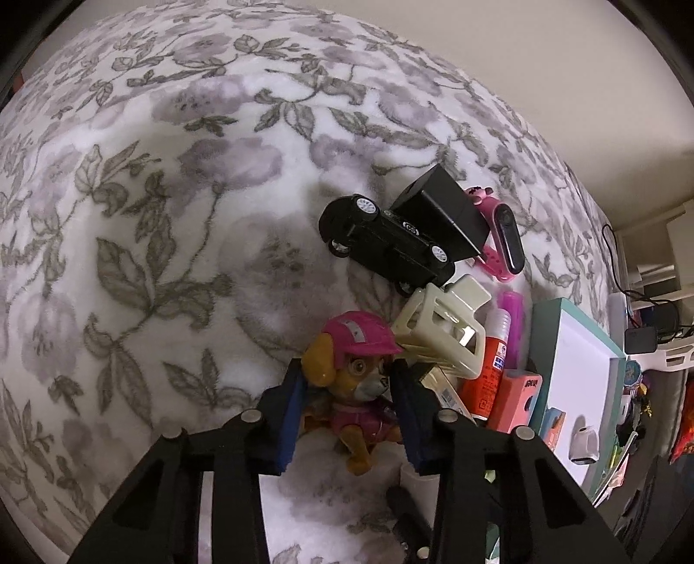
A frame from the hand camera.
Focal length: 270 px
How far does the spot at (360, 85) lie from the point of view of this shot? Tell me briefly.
17 centimeters, roughly.
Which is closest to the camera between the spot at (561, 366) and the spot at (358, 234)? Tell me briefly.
The spot at (358, 234), I think.
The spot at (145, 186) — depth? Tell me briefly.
Roughly 12 centimeters from the viewpoint.
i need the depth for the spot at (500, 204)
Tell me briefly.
Estimated at 13 centimeters.
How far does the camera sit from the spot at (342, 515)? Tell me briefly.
Roughly 12 centimeters.
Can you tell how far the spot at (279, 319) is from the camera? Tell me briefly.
Estimated at 13 centimeters.
